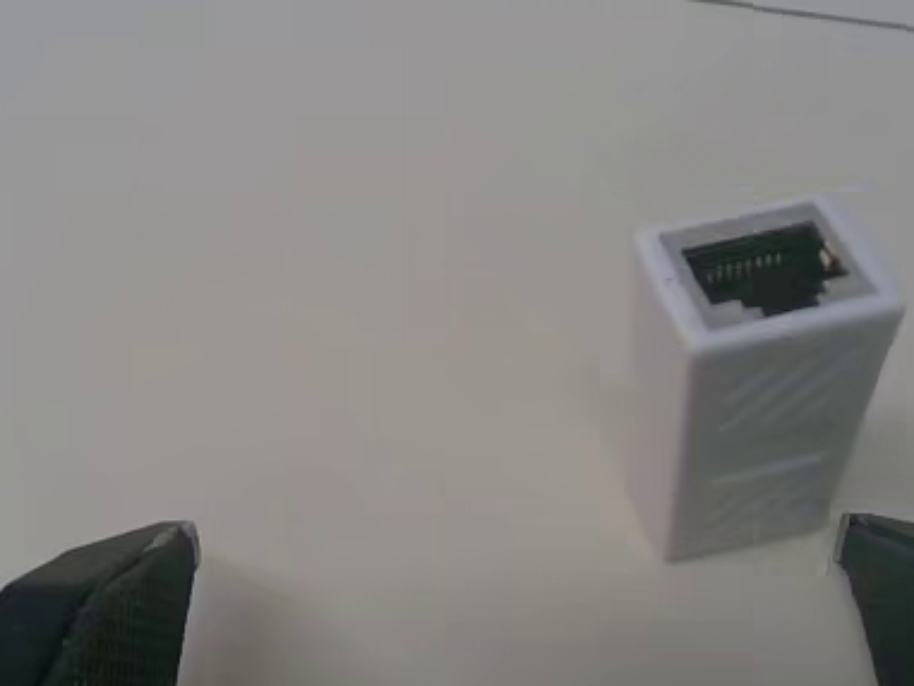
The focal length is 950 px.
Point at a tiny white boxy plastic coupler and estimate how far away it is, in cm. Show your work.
Position in the image: (764, 372)
Edge pixels: (635, 374), (875, 386)
Apparent size = √((875 − 635)² + (386 − 374)²) = 240 px
Real size ≈ 2.3 cm
Depth = focal length × real size ÷ apparent size = 950 × 2.3 ÷ 240 = 9.1 cm
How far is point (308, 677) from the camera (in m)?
0.10
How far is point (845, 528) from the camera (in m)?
0.10
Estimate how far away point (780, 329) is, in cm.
8.3
